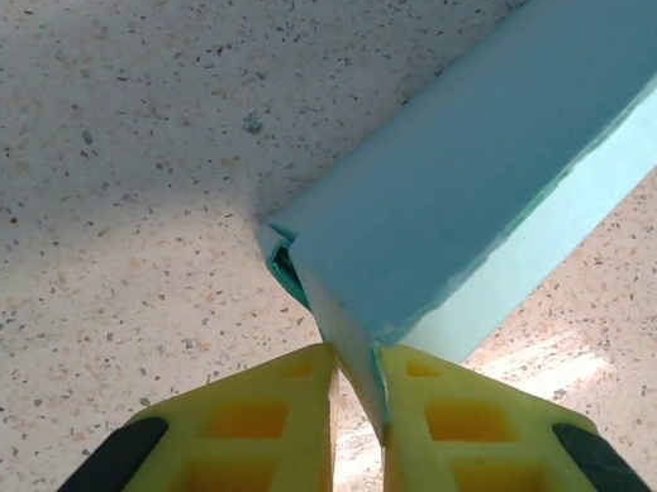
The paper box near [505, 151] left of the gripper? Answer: no
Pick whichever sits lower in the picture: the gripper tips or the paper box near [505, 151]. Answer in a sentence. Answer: In the picture, the gripper tips appear lower than the paper box near [505, 151].
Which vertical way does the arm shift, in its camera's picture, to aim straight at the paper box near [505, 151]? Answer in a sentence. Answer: Aiming the end effector at the paper box near [505, 151] requires, in the camera image, a move up.
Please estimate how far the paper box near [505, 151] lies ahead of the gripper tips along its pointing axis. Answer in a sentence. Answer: Along where the gripper points, the separation between its tips and the paper box near [505, 151] is 1.8 cm.
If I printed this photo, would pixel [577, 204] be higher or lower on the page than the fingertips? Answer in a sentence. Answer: In the photo, pixel [577, 204] appears higher than the fingertips.
